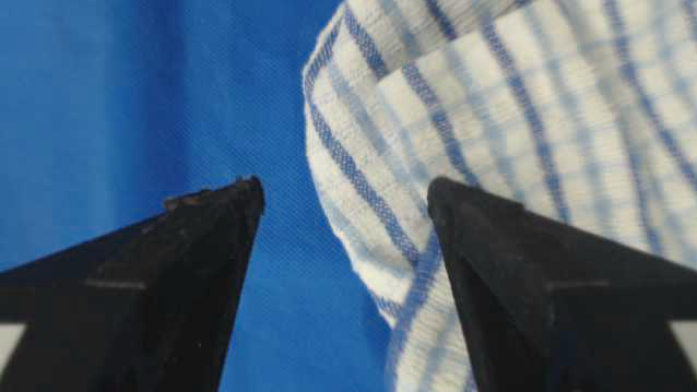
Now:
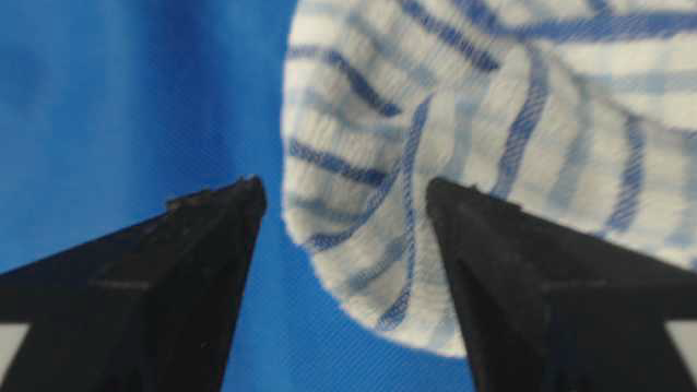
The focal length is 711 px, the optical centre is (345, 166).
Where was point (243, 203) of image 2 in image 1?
on the gripper
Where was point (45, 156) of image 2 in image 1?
hidden
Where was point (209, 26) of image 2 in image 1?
hidden
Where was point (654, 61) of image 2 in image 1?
hidden
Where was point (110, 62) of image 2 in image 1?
hidden
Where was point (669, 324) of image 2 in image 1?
on the gripper
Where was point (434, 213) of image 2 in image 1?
on the gripper
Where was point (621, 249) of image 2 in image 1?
on the gripper
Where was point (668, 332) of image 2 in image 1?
on the gripper
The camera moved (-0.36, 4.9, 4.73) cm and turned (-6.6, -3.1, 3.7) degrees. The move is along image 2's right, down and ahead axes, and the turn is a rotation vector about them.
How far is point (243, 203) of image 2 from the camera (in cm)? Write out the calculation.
Match in image 1: it moves with the camera, so can't triangulate
Depth by eye ≈ 13.6 cm
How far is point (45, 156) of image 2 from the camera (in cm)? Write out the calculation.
Match in image 1: hidden, so can't triangulate
Depth by eye ≈ 21.4 cm
